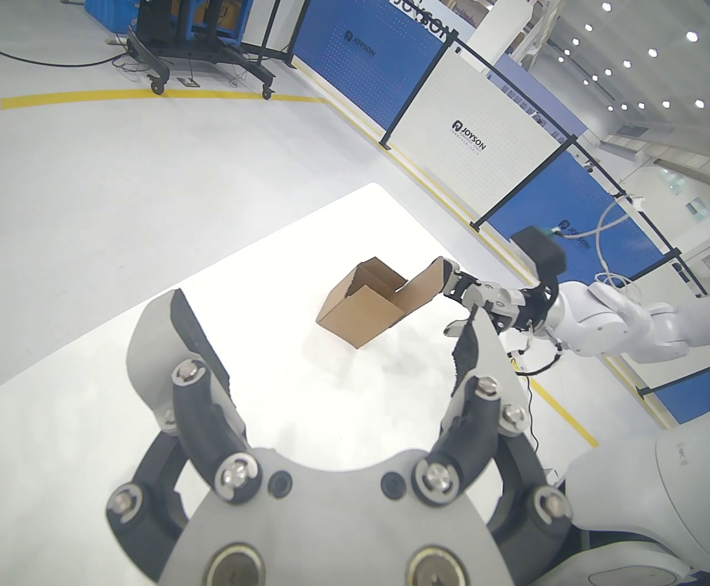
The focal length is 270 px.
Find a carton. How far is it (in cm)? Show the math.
Pixel: (363, 310)
Edge pixels: (361, 262), (400, 321)
Size in pixels = √((400 − 361)² + (321 − 262)²) = 71 px
True size ≈ 10.4 cm
Depth = focal length × true size ÷ size in pixels = 270 × 10.4 ÷ 71 = 39.5 cm
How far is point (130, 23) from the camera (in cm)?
145.5
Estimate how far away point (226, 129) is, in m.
1.680
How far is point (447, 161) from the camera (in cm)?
281.9
